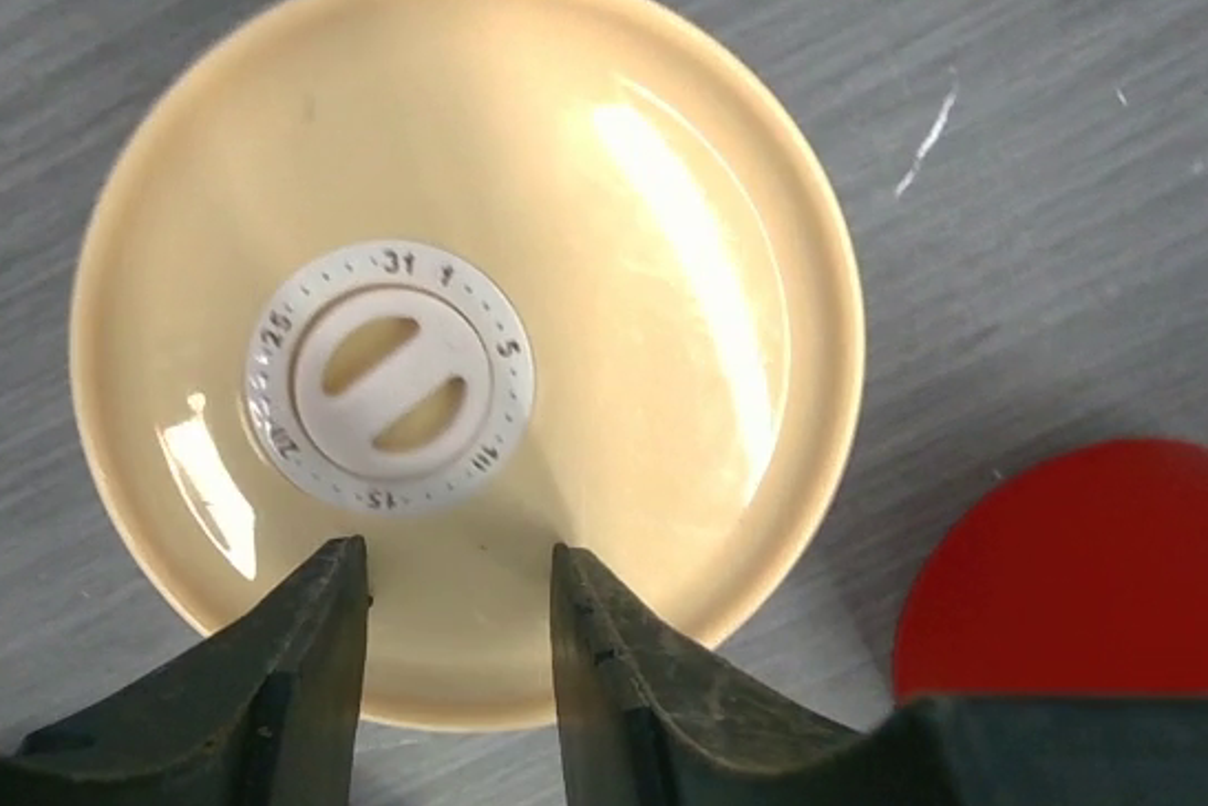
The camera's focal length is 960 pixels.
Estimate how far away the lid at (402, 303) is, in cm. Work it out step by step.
Actual size ≈ 11.4 cm
Opposite edges: (119, 158), (821, 518)
Size in the image = √((821 − 119)² + (518 − 158)²) = 789 px
Depth = focal length × actual size ÷ size in the image = 960 × 11.4 ÷ 789 = 13.9 cm
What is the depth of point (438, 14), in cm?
12.4
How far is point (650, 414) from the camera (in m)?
0.144
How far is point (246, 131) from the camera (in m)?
0.128
